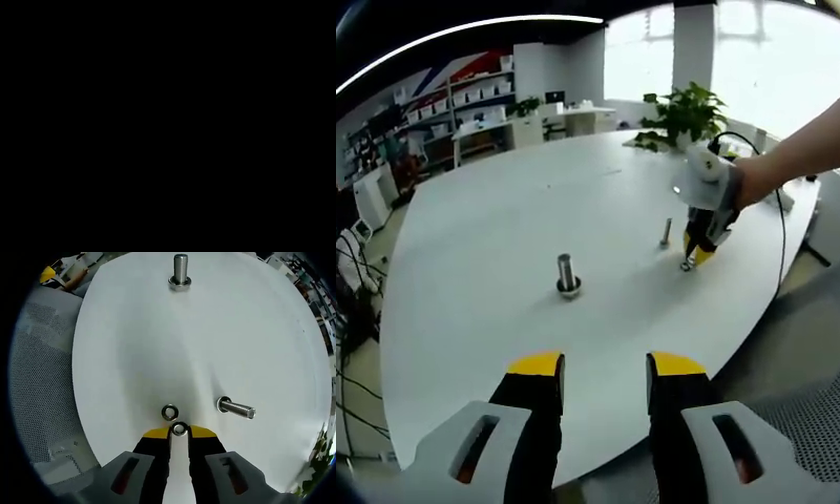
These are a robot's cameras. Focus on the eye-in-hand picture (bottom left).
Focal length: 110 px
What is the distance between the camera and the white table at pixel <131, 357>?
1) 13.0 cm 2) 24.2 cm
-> 1
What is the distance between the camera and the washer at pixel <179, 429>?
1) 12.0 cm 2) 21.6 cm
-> 1
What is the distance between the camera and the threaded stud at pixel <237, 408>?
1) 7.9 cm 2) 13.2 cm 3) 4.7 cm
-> 1
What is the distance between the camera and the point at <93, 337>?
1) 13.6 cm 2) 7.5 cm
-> 1
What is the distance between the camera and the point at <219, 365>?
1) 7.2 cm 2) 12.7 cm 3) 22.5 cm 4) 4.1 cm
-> 2
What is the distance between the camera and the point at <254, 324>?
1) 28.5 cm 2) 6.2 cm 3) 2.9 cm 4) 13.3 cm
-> 4
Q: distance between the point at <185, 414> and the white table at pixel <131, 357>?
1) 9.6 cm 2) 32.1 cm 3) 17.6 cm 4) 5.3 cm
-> 1
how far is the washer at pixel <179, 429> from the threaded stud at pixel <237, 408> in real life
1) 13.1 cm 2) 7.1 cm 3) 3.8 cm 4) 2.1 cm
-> 2
